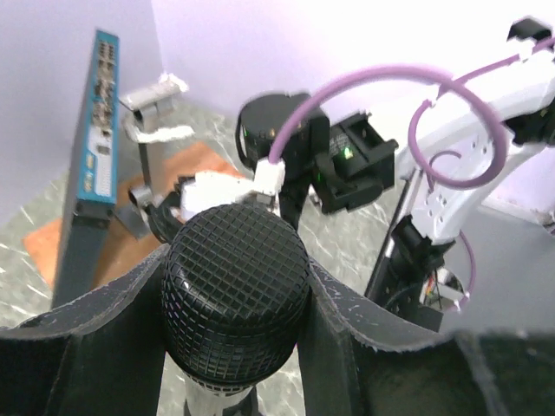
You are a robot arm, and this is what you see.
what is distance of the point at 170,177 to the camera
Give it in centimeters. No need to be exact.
That's 82 cm.
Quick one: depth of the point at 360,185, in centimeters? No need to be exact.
36 cm or so.
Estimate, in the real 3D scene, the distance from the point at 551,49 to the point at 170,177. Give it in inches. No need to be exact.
I'd say 26 in.
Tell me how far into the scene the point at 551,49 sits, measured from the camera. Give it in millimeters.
Approximately 380 mm.
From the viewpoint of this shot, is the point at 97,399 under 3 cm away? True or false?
False.
